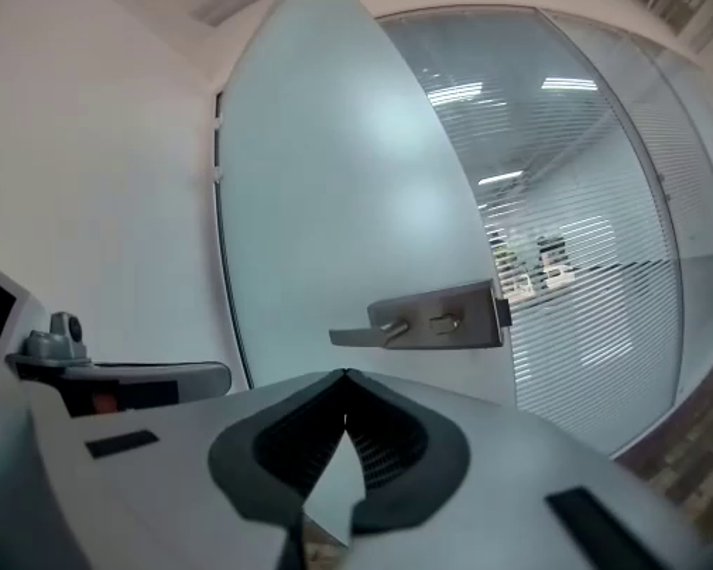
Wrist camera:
> does the spot at pixel (531, 195) exceed 30 cm in distance from the camera
(1) Yes
(2) No
(1)
> Is the spot at pixel (284, 232) less than 30 cm from the camera?
(1) Yes
(2) No
(2)
> Tell me the distance from the viewpoint to the spot at pixel (167, 241).
(1) 58.5 cm
(2) 86.8 cm
(1)
> What's the range from the camera to the spot at pixel (479, 160)?
(1) 60.0 cm
(2) 122.7 cm
(3) 14.3 cm
(4) 29.3 cm
(1)
